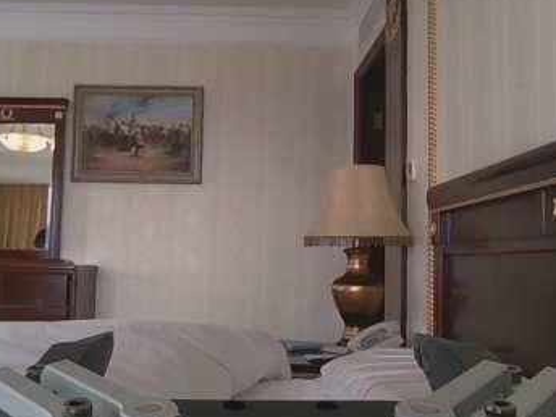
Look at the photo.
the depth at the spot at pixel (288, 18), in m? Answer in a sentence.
It's roughly 3.98 meters from the lens.
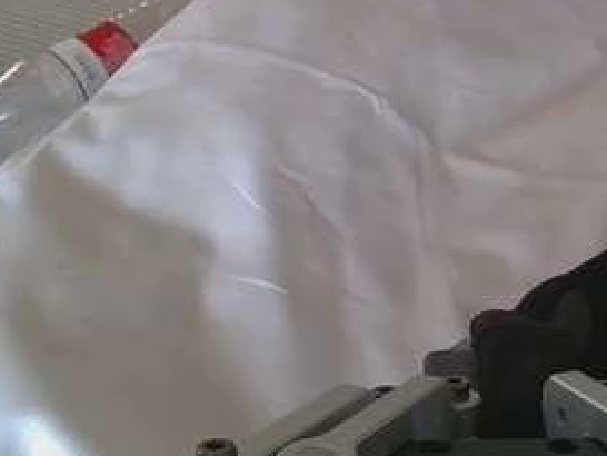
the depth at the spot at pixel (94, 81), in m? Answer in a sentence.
It's roughly 0.70 meters from the lens.
